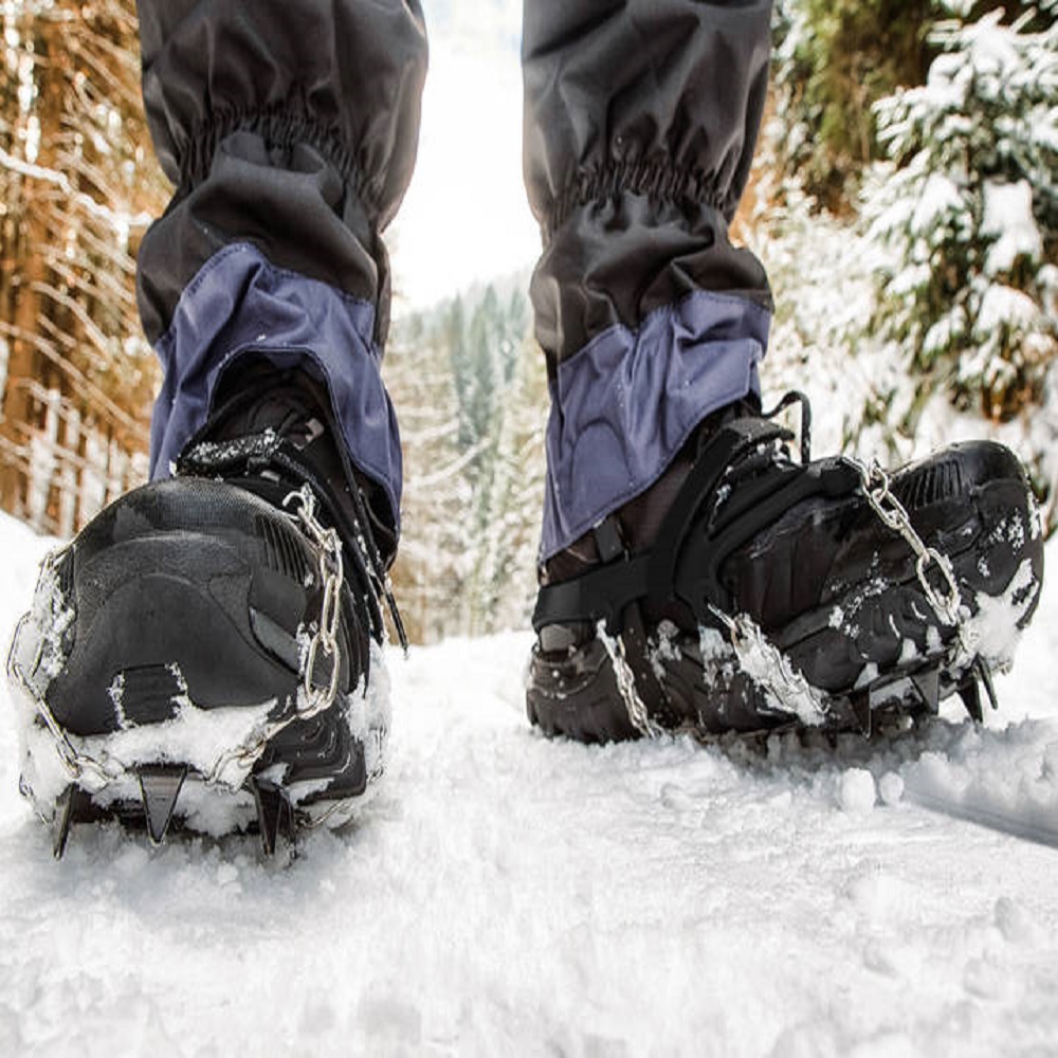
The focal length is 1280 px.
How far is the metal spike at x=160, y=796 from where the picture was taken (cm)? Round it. 45 centimetres
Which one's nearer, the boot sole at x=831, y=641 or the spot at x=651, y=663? the boot sole at x=831, y=641
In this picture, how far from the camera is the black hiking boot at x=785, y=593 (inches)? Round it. 24 inches
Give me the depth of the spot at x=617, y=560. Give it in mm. 715 millimetres
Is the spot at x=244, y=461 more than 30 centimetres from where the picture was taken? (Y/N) Y
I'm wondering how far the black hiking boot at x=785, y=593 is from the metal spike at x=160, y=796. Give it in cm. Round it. 30 centimetres
